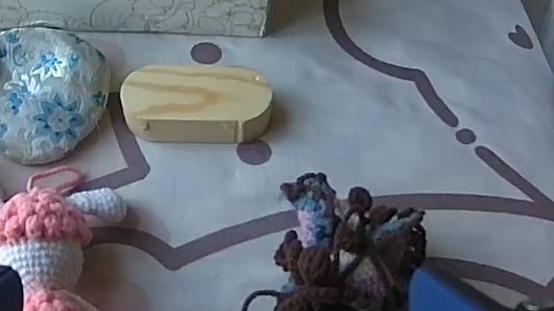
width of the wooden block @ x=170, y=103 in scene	48 mm
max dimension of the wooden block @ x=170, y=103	89 mm
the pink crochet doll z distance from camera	277 mm
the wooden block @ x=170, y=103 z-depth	356 mm
